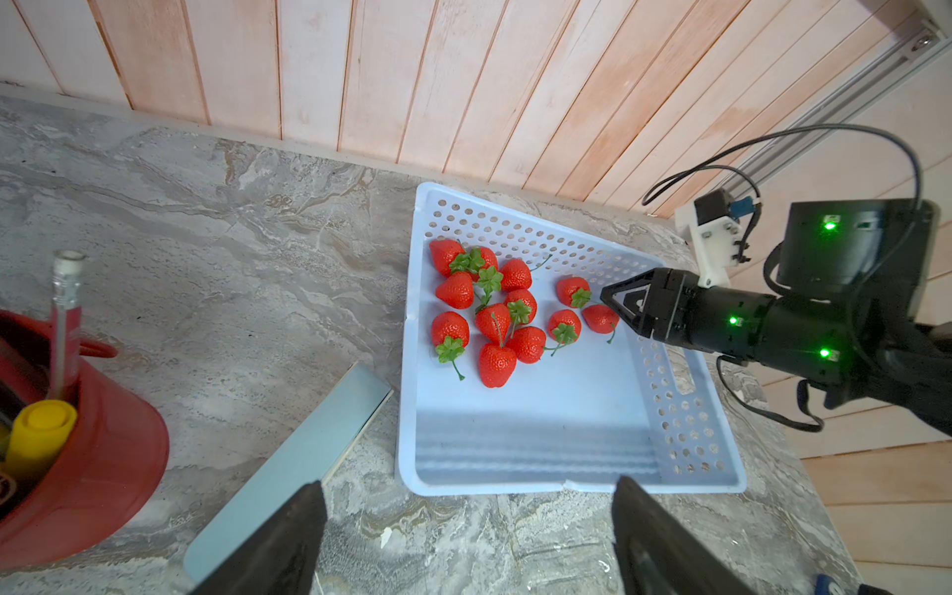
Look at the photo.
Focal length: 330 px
Distance between end-effector fingertips and the flat pale-blue board at (299,453)? Answer in cm. -> about 15.7 centimeters
would 7 centimeters of forward travel leave the gripper short of the light-blue perforated basket at (408,361)
Answer yes or no. -> yes
fingertips—the red pencil cup at (102,462) distance? Answer in cm. -> about 17.9 centimeters
Sideways, where's the light-blue perforated basket at (408,361) compared to the fingertips? Answer in cm. -> left 4.1 centimeters
